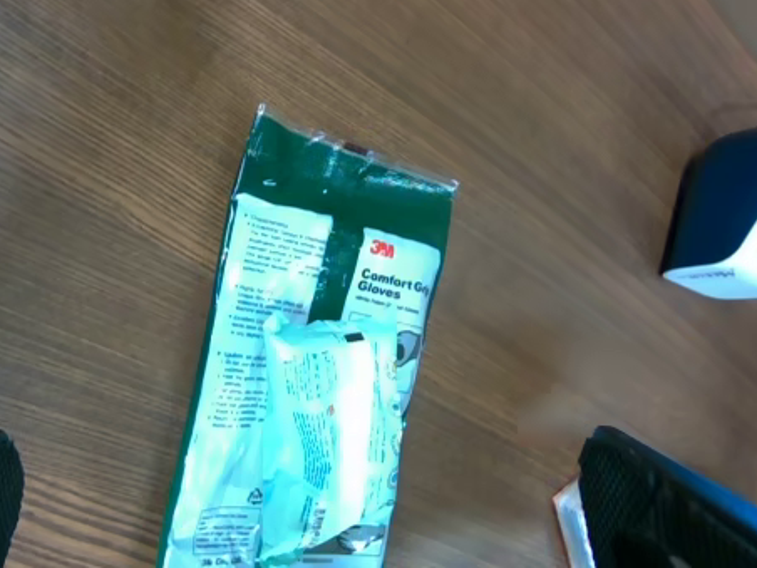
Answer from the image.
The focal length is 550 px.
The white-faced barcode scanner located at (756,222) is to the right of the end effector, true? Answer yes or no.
yes
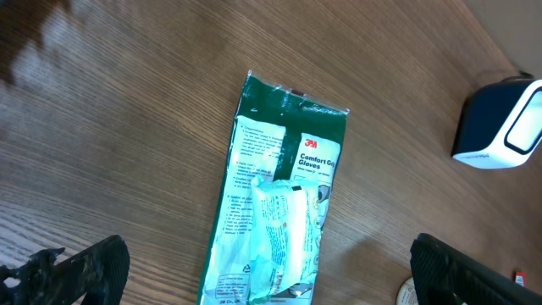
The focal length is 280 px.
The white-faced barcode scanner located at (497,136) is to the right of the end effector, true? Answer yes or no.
yes
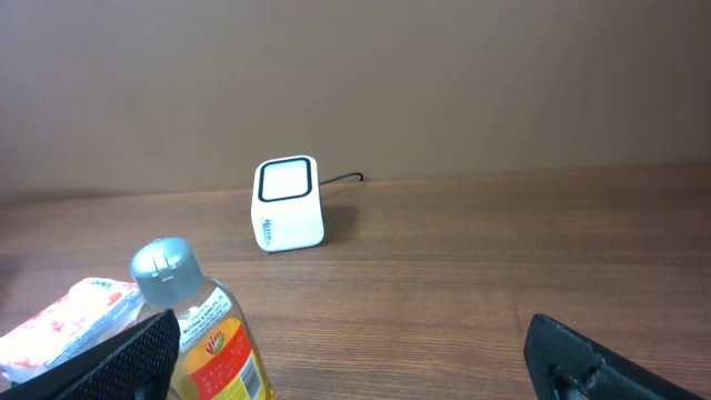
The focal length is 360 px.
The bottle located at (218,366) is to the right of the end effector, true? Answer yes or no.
no
